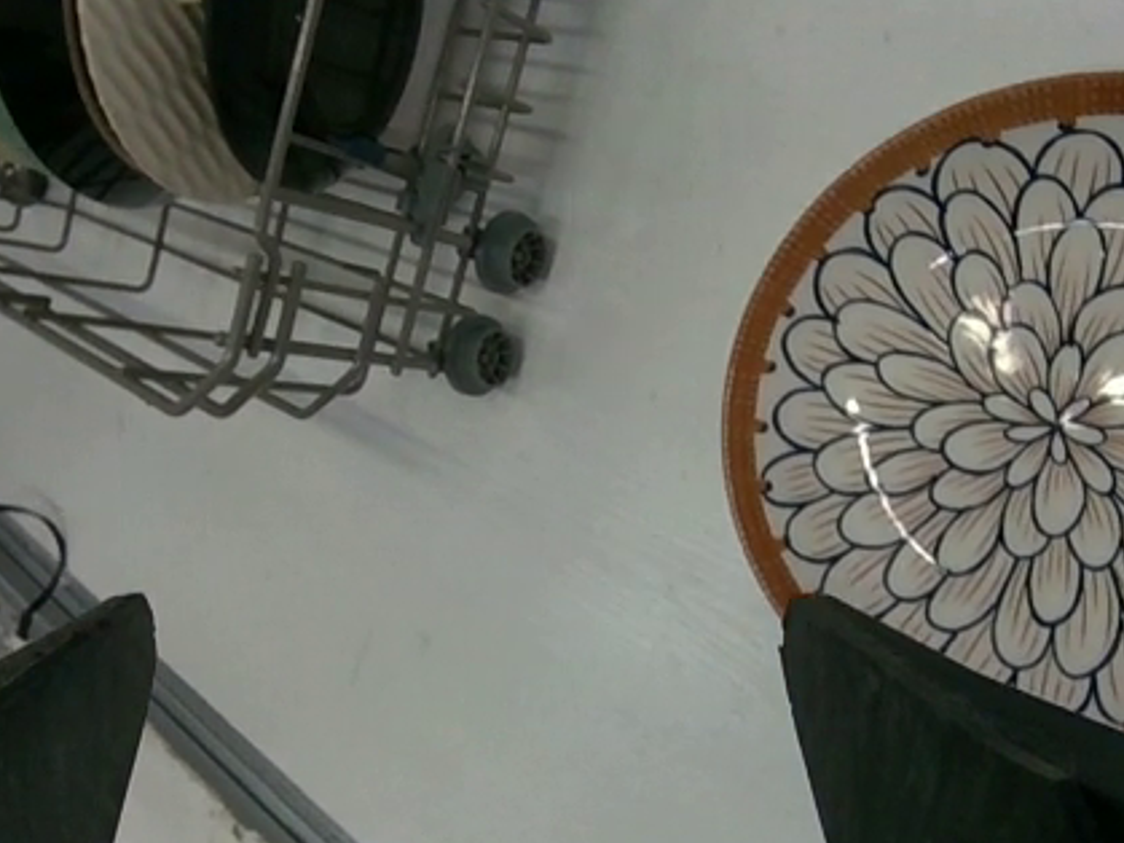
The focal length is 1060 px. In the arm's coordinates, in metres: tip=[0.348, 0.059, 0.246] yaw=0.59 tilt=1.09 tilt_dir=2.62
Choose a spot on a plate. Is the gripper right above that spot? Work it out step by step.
Plate: at (1028, 379)
Going straight down, the gripper lands at: (972, 569)
Gap right in the image: about 0.019 m
Gap up in the image: about 0.061 m
Image right, in the arm's axes = (cos(yaw), sin(yaw)) = (cos(0.59), sin(0.59)) = (0.831, 0.556)
Image up, in the arm's axes = (-sin(yaw), cos(yaw)) = (-0.556, 0.831)
Move = gap right * image right + gap up * image up = 0.019 * (0.831, 0.556) + 0.061 * (-0.556, 0.831) = (-0.018, 0.061) m
Goal = tip + move = (0.348, 0.059) + (-0.018, 0.061) = (0.330, 0.120) m
Distance to move = sqrt((-0.018)^2 + 0.061^2) = 0.064 m
Lined up (within 0.02 m)? 0.064 >= 0.02, so no
